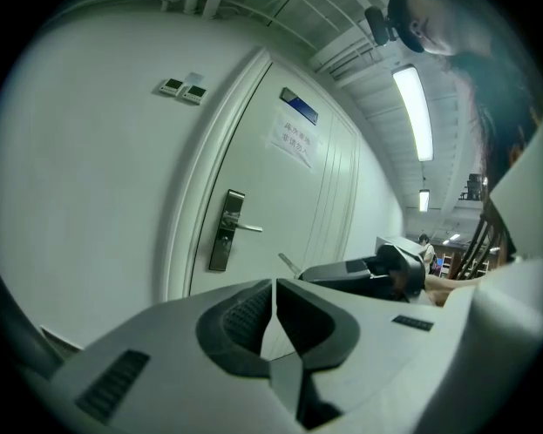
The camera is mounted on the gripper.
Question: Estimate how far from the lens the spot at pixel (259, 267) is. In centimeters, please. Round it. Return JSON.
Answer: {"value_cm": 60}

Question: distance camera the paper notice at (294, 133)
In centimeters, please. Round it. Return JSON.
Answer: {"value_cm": 64}

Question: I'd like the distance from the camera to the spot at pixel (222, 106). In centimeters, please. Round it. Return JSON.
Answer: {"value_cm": 43}

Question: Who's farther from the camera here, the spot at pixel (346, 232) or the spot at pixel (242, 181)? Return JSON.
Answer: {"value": "spot at pixel (346, 232)"}

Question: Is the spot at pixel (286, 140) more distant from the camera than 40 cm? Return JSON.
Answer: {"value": true}

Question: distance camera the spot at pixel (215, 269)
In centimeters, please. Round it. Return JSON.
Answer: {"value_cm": 49}

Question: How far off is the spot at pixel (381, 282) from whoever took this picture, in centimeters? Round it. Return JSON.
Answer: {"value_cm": 11}

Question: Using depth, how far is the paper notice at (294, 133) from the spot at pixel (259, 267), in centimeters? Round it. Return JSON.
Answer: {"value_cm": 71}

